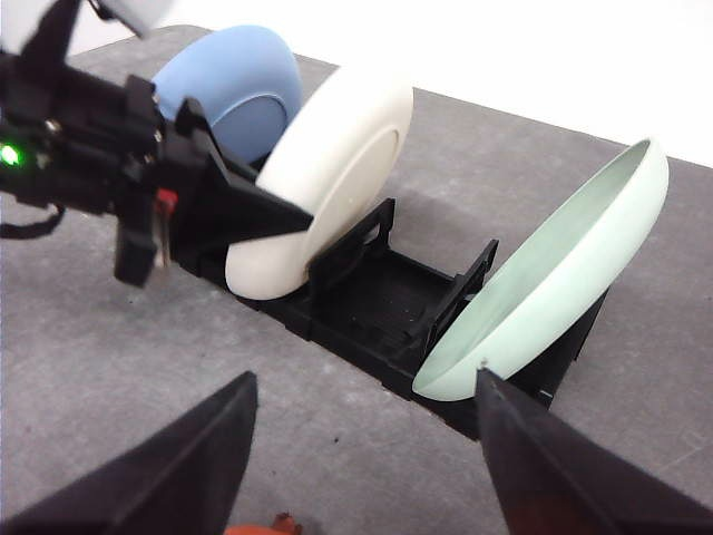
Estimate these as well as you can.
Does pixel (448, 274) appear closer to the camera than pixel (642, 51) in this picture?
Yes.
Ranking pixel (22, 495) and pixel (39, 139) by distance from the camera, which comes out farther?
pixel (22, 495)
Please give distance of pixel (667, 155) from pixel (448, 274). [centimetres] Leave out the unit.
36.6
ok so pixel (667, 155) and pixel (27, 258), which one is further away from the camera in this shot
pixel (667, 155)
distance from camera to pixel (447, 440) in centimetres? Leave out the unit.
33.4
